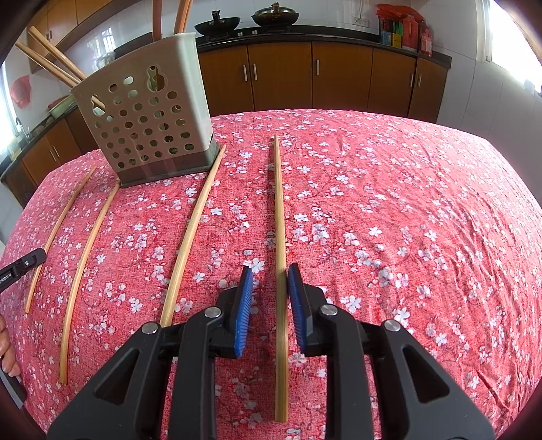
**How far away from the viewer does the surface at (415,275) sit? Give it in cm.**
Around 12.1 centimeters.

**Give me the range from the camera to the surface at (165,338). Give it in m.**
It's roughly 0.064 meters from the lens.

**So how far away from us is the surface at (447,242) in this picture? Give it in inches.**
That's 5.2 inches.

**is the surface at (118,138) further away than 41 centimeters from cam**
No

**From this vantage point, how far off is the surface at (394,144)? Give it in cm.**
23.6 centimeters from the camera.

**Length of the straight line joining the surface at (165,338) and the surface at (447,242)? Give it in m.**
It's about 0.208 meters.

